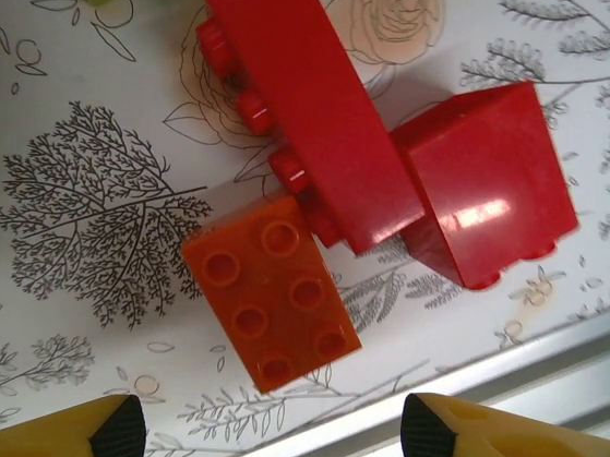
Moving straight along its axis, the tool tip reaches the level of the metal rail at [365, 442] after 3.7 cm.
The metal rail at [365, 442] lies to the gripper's right.
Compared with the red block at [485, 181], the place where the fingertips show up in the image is lower.
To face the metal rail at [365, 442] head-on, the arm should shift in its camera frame down.
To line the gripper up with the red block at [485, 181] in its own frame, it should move 4.8 cm to the right and 4.6 cm up.
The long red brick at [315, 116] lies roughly 6.5 cm from the fingertips.
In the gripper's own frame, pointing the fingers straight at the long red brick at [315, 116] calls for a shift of 0.9 cm to the right and 6.0 cm up.
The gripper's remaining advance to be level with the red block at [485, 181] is 2.5 cm.
